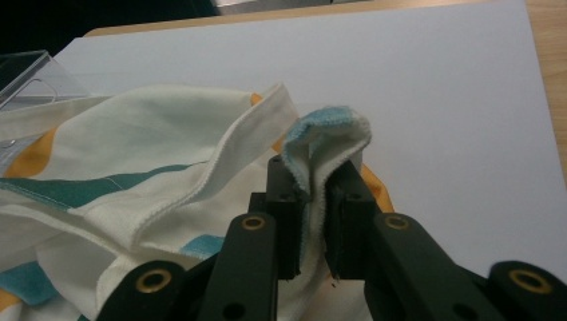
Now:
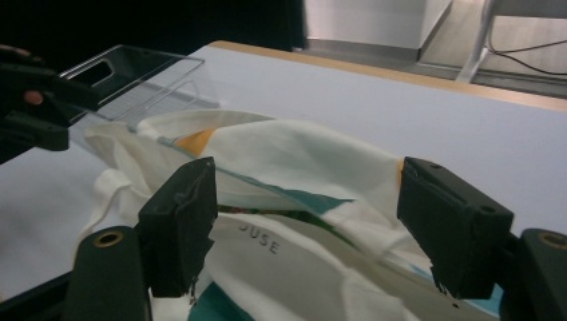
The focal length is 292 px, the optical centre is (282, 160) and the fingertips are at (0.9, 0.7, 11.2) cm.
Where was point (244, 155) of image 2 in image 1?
[99, 145]
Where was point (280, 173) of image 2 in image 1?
[145, 152]
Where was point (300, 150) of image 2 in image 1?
[156, 119]
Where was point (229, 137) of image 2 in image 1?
[75, 128]
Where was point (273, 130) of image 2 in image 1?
[120, 106]
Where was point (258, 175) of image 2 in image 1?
[122, 163]
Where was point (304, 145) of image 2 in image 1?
[158, 112]
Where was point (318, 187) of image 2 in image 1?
[190, 155]
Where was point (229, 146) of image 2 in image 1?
[79, 139]
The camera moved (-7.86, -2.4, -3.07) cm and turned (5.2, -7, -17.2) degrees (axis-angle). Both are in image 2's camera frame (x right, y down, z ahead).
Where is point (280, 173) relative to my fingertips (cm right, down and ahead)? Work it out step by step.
Match in image 1: (145, 152)
Lens distortion: small
With the camera's turn undone = (145, 152) rotated by (-5.2, 7, 17.2) degrees = (190, 145)
Parallax in x = 190 - 280 = -90 px
Pixels from centre = 190 - 282 = -92 px
Depth = (focal length · move right - pixels from centre · move ahead) / parallax = (292 · (-7.86) - (-92) · (-3.07)) / (-90) = (-2295.12 - 282.44) / (-90) = -2577.56 / (-90) = 28.6 cm
Right of the camera = (x - centre x) · depth / focal length = (280 - 282) · 28.6 / 292 = -0.2 cm
Down from the camera = (y - centre y) · depth / focal length = (173 - 160) · 28.6 / 292 = 1.3 cm
From the fingertips = (right, down, depth) - fingertips = (-0.2, 1.3, 28.6) - (0.9, 0.7, 11.2) = (-1.1, 0.6, 17.4) cm
Between the fingers? no
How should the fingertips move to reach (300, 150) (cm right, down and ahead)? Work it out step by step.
Match in image 1: (156, 119)
Lens distortion: small
With the camera's turn undone = (156, 119) rotated by (-5.2, 7, 17.2) degrees = (210, 118)
Parallax in x = 210 - 300 = -90 px
Pixels from centre = 210 - 282 = -72 px
Depth = (focal length · move right - pixels from centre · move ahead) / parallax = (292 · (-7.86) - (-72) · (-3.07)) / (-90) = (-2295.12 - 221.04) / (-90) = -2516.16 / (-90) = 28.0 cm
Right of the camera = (x - centre x) · depth / focal length = (300 - 282) · 28.0 / 292 = 1.7 cm
Down from the camera = (y - centre y) · depth / focal length = (150 - 160) · 28.0 / 292 = -1.0 cm
From the fingertips = (right, down, depth) - fingertips = (1.7, -1.0, 28.0) - (0.9, 0.7, 11.2) = (0.8, -1.7, 16.8) cm
Between the fingers? no
